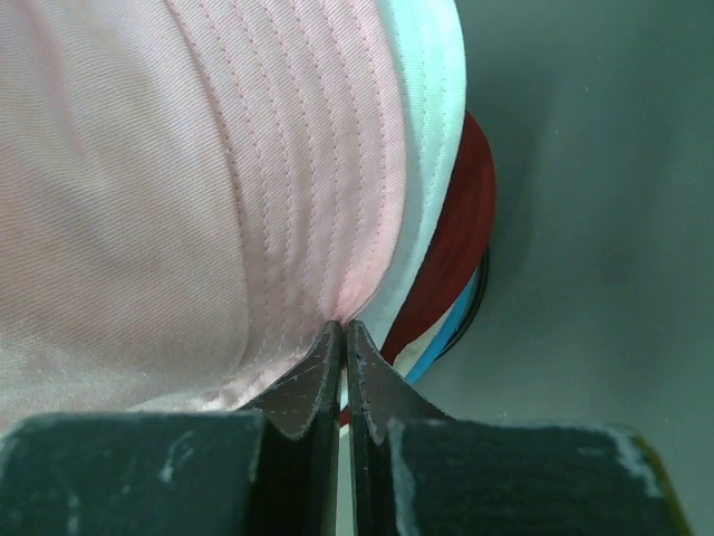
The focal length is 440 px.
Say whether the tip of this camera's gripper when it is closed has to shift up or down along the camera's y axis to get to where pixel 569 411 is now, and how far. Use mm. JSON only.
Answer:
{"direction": "down", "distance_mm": 53}

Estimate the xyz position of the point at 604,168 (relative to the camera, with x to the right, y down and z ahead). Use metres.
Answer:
(0.136, -0.057, 0.238)

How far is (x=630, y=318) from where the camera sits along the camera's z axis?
215 mm

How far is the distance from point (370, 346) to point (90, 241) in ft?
0.238

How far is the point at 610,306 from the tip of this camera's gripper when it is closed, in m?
0.153

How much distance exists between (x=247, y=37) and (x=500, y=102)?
22.5 cm

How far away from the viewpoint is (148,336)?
114 millimetres

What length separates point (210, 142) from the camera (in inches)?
4.40

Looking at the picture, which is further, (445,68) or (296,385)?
(445,68)

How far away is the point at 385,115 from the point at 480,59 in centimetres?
22.4

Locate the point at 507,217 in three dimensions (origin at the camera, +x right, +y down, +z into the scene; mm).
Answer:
(94, -34, 273)

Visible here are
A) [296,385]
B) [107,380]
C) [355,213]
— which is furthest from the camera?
[355,213]

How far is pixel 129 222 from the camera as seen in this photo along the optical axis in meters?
0.106

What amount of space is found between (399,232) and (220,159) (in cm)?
5.9

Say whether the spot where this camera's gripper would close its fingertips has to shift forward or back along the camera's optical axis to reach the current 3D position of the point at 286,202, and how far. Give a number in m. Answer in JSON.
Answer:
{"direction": "back", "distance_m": 0.024}

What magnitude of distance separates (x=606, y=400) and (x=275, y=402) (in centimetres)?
19.8

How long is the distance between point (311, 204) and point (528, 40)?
9.50 inches

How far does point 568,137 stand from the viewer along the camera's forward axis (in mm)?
255

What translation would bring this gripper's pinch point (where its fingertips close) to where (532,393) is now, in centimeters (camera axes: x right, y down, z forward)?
(10.1, 4.7, 9.1)

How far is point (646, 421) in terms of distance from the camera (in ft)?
0.664

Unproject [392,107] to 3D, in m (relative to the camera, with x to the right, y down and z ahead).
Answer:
(0.010, -0.049, 0.130)

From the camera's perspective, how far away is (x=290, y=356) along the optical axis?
0.147 metres

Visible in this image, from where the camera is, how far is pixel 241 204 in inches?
4.68

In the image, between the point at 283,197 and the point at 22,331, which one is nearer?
the point at 22,331

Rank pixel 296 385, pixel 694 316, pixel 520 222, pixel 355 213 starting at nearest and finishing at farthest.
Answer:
pixel 296 385 → pixel 355 213 → pixel 694 316 → pixel 520 222

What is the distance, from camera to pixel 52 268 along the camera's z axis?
3.80 inches

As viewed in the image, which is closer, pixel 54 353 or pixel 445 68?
pixel 54 353
